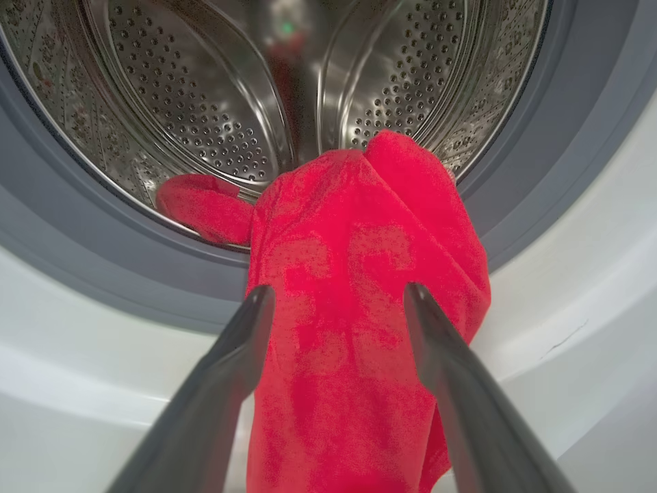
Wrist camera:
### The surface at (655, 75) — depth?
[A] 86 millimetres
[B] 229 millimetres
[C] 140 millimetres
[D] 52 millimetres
C

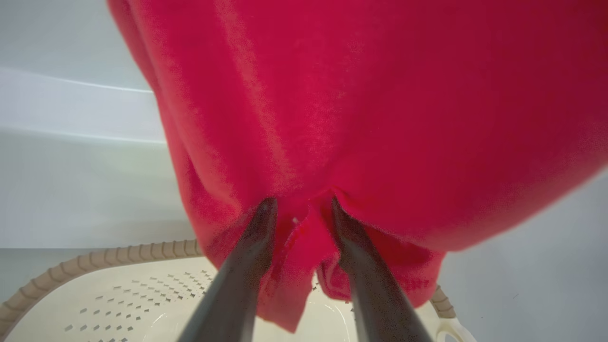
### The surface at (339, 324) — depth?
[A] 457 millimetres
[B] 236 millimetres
B

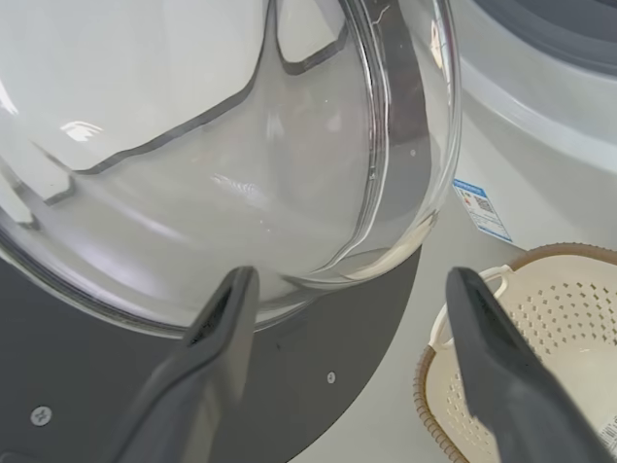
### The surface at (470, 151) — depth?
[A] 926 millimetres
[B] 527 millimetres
B

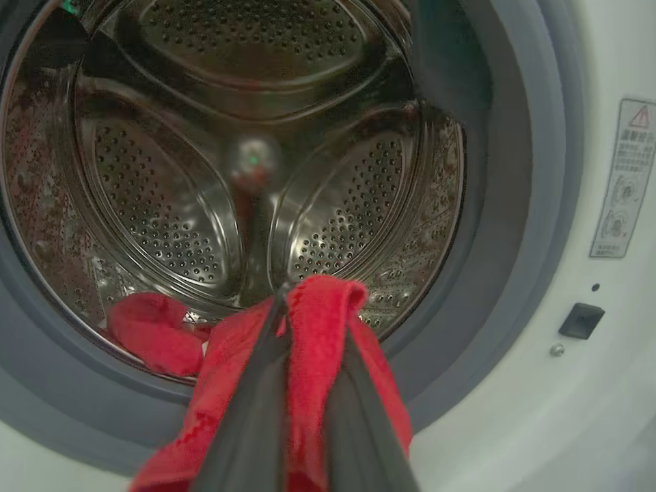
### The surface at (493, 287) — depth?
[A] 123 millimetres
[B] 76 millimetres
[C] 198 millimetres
C

